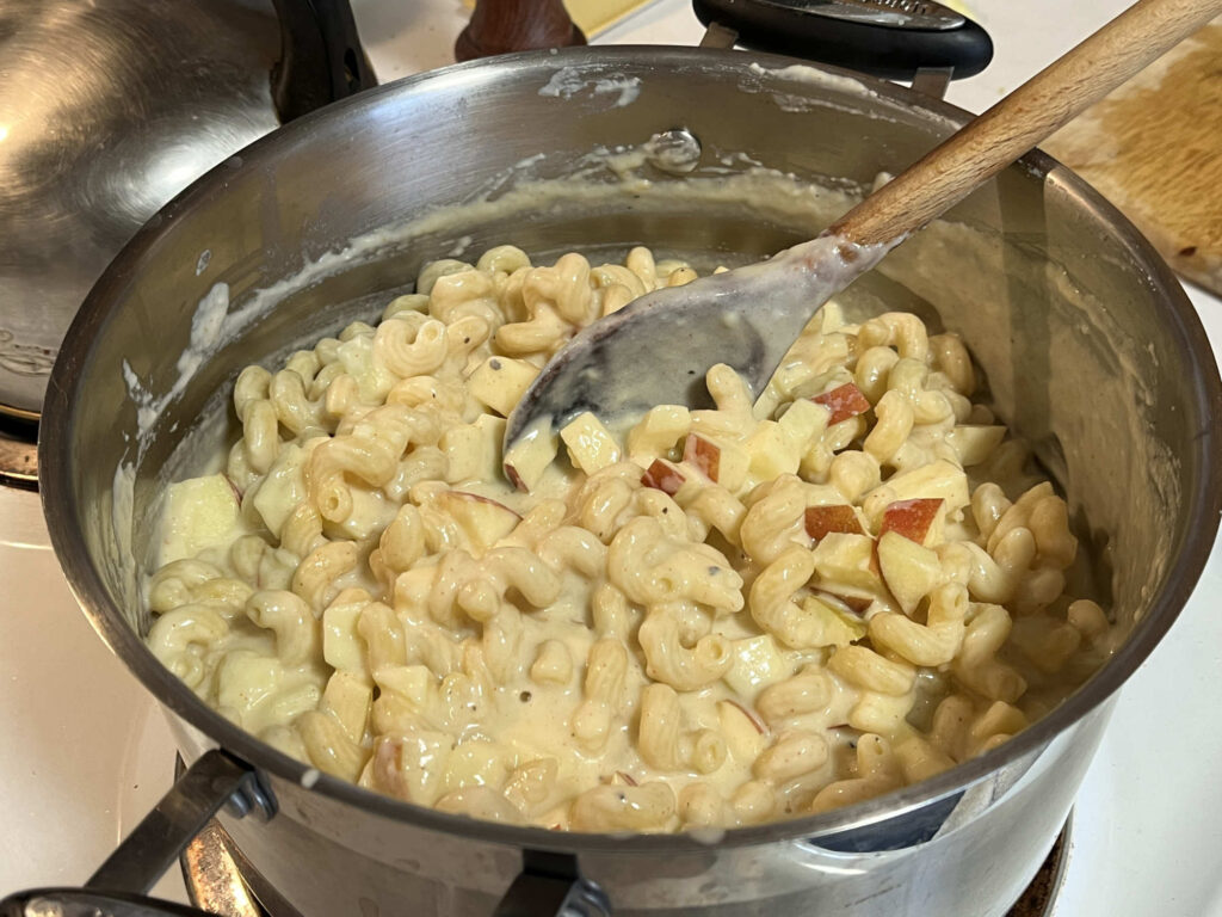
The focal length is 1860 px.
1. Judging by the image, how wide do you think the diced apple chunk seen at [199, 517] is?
Width-wise, the diced apple chunk seen at [199, 517] comes in at 1.8 centimeters.
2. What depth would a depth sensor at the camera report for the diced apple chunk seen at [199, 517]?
The range from the camera to the diced apple chunk seen at [199, 517] is 40.6 centimeters.
